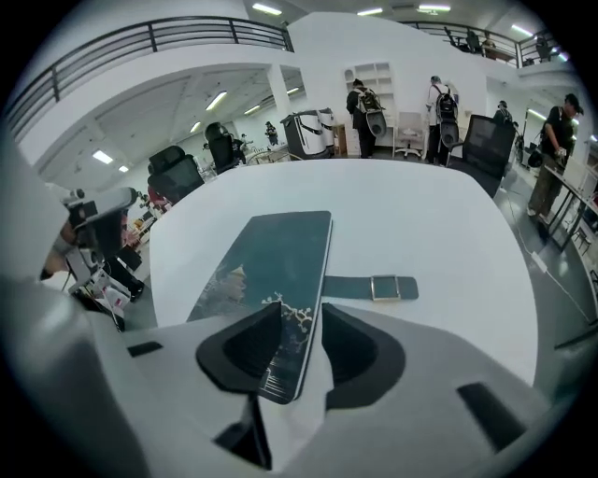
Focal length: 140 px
Could you check if point <357, 264> is closer to the camera than 10 centimetres?
No

Estimate the camera's range to point <279, 186>. Measure in centimeters.
37.1 centimetres

depth from camera for point <288, 188>
Measure in centimeters.
34.6 centimetres

